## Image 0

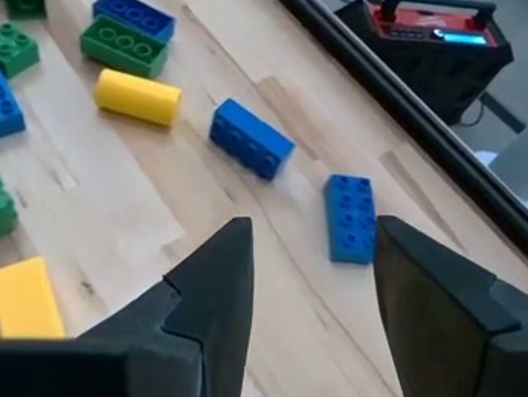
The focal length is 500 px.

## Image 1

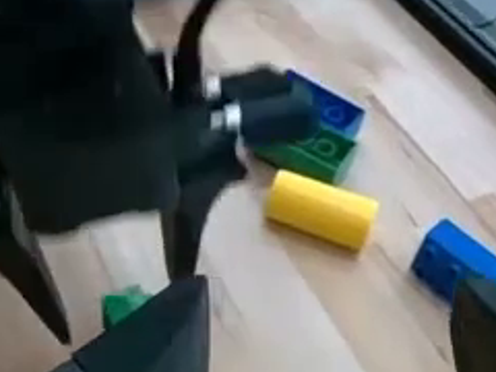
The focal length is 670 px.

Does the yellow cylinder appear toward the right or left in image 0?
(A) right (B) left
(B)

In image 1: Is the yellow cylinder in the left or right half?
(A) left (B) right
(B)

